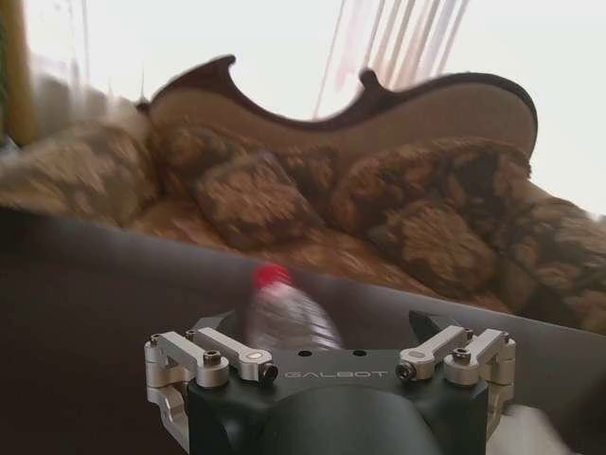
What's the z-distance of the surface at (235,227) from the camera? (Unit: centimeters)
Approximately 117.3 centimeters.
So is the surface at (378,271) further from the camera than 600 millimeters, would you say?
Yes.
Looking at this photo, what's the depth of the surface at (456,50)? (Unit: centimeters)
Approximately 199.8 centimeters.
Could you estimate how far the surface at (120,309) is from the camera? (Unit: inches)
Approximately 12.4 inches.
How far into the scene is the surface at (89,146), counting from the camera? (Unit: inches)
Approximately 43.5 inches.
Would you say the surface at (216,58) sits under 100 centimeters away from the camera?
No.
